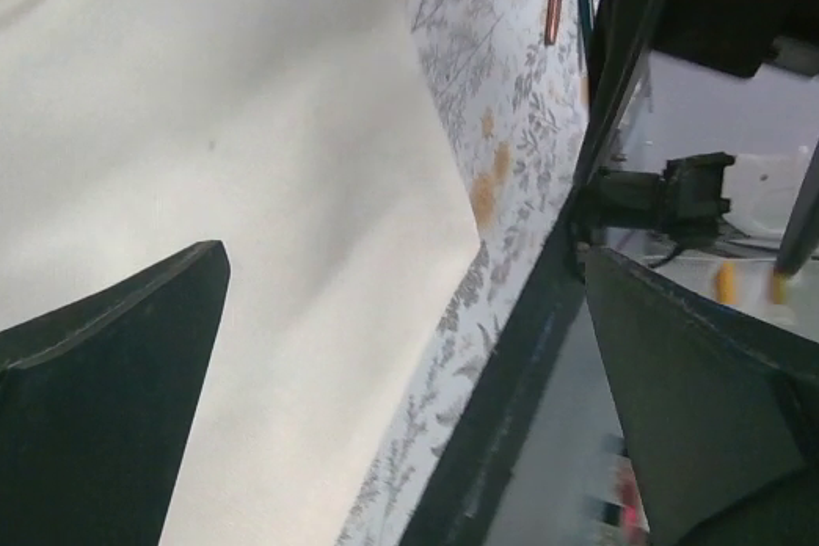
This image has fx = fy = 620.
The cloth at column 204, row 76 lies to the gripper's left.
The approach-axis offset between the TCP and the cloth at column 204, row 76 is 8 cm.
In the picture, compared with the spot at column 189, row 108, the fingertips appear lower.
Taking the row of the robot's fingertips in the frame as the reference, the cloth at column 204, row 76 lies above it.
